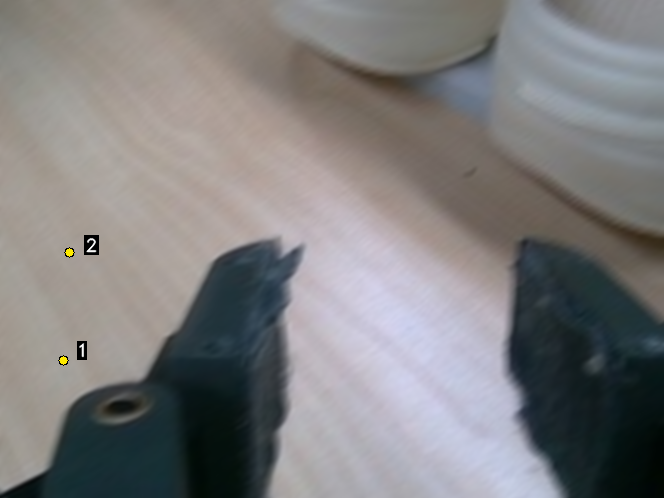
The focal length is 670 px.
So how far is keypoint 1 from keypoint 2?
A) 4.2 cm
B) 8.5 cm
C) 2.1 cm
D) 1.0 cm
A

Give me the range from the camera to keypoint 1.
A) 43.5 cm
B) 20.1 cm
B

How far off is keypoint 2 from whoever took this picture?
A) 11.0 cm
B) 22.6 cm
B

